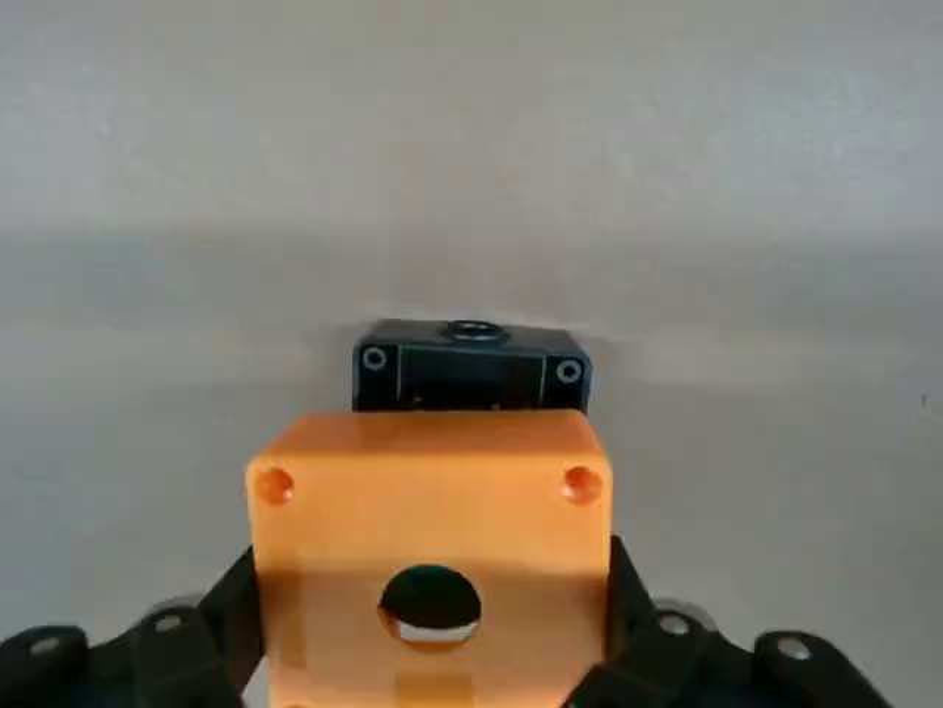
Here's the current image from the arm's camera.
To center the orange box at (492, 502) on the tool axis, the gripper moves one centimetre right and three centimetres up.
From where the picture was taken, the orange box is about twelve centimetres away.
